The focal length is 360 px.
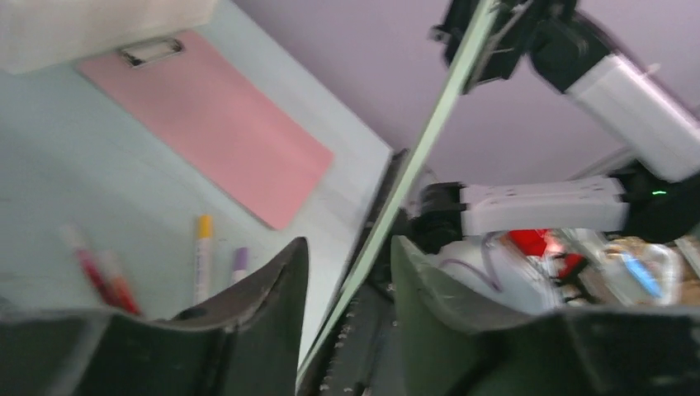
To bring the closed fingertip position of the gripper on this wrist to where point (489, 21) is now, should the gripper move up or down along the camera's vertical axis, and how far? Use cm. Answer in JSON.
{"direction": "up", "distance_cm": 13.6}

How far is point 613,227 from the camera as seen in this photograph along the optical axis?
44.5 cm

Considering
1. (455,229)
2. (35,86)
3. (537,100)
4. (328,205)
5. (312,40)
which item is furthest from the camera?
(312,40)

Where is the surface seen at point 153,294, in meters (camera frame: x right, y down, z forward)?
(-0.189, 0.091, 0.336)

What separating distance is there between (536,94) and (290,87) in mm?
481

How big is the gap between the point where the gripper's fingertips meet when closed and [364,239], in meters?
0.430

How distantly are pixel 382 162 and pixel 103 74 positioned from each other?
0.488 meters

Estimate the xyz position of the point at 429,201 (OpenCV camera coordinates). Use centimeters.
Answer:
(11.6, 0.3, 52.9)

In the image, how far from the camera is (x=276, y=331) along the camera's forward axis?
0.082 metres

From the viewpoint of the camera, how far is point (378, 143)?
0.777m

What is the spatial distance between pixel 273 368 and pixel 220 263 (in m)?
0.345

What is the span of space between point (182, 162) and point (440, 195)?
0.355 m

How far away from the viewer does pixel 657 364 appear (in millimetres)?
31

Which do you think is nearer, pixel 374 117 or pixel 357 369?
pixel 357 369

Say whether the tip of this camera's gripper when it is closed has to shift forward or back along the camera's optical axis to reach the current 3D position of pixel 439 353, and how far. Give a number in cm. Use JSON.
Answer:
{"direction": "back", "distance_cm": 8.7}

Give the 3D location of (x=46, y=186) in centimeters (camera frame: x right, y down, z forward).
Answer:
(-28.5, -1.2, 32.7)

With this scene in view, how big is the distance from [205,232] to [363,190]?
31.8 centimetres

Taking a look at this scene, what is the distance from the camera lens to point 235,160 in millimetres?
489

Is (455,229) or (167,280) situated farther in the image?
(455,229)

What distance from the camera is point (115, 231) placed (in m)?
0.344

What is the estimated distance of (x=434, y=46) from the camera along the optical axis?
69.4 cm

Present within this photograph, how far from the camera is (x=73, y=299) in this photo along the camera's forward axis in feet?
0.969

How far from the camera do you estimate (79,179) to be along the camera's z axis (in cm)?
34.8

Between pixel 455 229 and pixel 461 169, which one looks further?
pixel 461 169

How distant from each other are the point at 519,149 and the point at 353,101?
1.246ft

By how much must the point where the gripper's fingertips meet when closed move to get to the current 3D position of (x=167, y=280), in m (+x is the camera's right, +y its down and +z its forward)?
(-0.182, 0.063, 0.202)

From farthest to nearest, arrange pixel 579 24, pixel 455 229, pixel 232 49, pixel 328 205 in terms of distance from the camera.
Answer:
pixel 232 49, pixel 328 205, pixel 455 229, pixel 579 24
